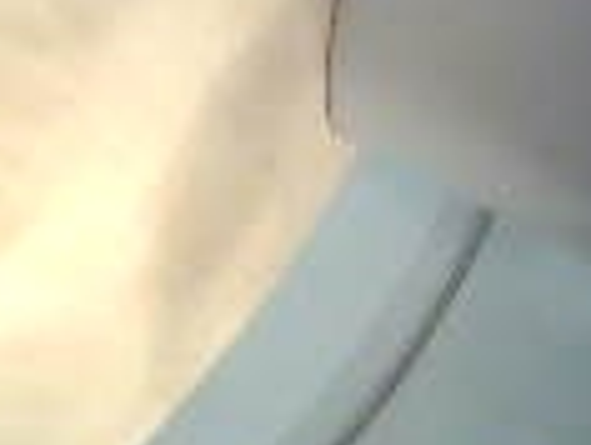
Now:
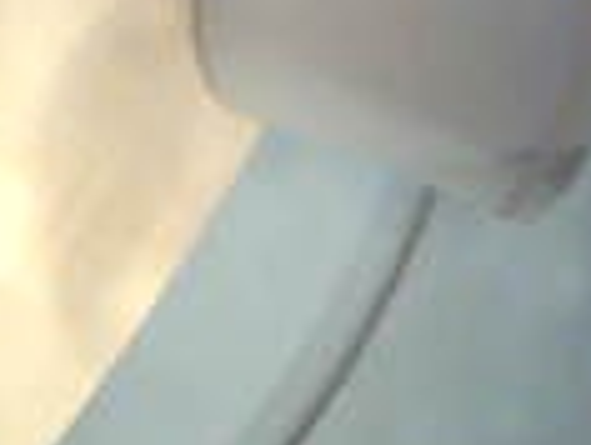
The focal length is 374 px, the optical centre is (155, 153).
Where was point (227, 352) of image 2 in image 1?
[263, 367]
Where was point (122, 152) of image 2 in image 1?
[233, 179]
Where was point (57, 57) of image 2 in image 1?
[191, 70]
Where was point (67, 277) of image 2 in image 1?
[155, 312]
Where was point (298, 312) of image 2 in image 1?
[339, 333]
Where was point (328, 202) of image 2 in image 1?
[380, 222]
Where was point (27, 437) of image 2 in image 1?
out of view
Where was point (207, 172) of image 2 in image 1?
[300, 198]
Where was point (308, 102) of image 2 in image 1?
[443, 142]
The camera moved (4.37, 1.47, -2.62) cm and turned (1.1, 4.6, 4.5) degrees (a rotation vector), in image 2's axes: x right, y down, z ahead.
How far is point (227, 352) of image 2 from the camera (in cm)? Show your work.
In image 1: (263, 367)
Lens distortion: too large to triangulate
Depth ~ 65.8 cm
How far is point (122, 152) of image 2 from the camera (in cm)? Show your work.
In image 1: (233, 179)
Lens distortion: small
Without the rotation = (233, 179) rotated by (-1.1, -4.6, -4.5) degrees = (204, 181)
Disparity in x = 204 - 122 = 82 px
Pixels from centre = 204 - 155 = 49 px
Depth = (focal length * move right - pixels from centre * move ahead) / disparity = (374 * 4.37 - 49 * (-2.62)) / 82 = (1634.38 - (-128.38)) / 82 = 1762.76 / 82 = 21.5 cm
